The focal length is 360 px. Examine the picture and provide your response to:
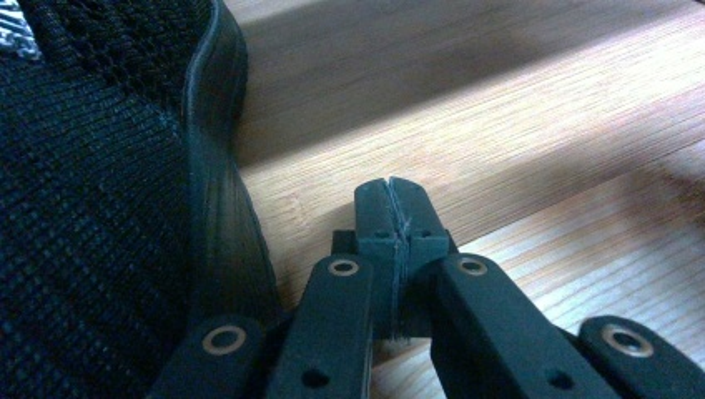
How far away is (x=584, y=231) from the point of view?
0.110m

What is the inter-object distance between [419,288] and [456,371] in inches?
0.74

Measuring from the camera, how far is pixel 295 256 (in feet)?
0.372

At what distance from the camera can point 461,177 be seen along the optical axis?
0.406 ft

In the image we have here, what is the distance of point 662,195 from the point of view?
0.116m

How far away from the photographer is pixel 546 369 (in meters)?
0.046

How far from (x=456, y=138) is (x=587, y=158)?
4.4 cm

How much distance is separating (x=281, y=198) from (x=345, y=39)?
91mm

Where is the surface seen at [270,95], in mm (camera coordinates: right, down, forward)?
(-35, -45, 154)

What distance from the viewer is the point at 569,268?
10.5 cm

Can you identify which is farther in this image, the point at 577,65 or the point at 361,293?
the point at 577,65

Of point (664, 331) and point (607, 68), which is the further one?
point (607, 68)

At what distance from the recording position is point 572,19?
16.3cm

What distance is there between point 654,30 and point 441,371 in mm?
175

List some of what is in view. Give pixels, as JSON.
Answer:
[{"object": "black mesh shoe", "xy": [100, 206]}]

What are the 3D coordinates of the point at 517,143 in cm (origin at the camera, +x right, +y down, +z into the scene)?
(5.9, -2.0, 12.9)

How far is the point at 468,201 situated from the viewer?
118 mm

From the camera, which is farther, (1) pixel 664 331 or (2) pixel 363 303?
(1) pixel 664 331
